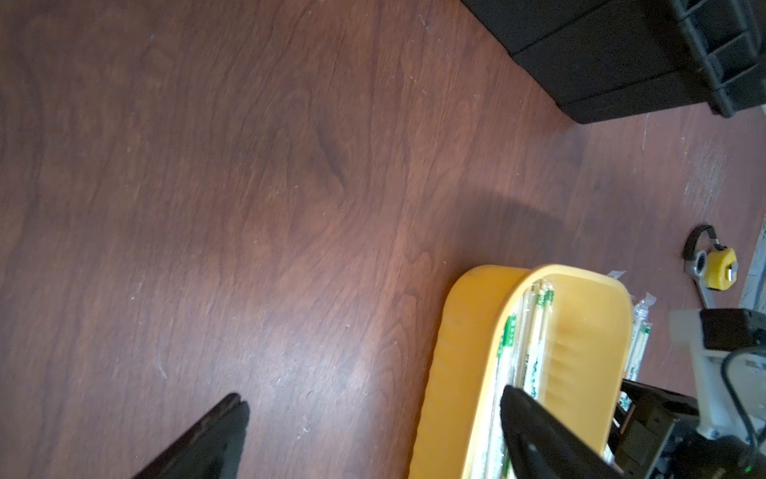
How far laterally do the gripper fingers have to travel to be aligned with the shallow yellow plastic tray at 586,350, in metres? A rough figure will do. Right: 0.20 m
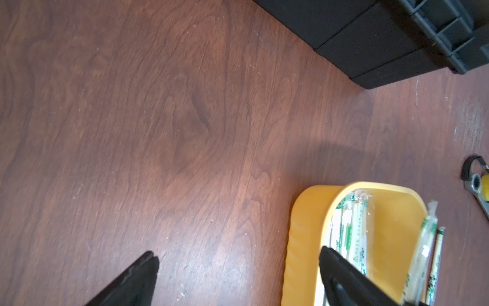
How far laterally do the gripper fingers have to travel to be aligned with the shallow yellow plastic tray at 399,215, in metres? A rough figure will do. Right: 0.20 m
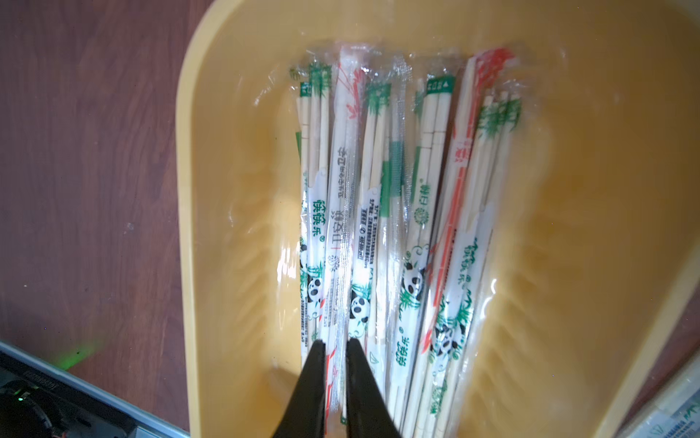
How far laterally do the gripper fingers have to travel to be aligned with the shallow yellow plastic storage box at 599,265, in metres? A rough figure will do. Right: 0.10 m
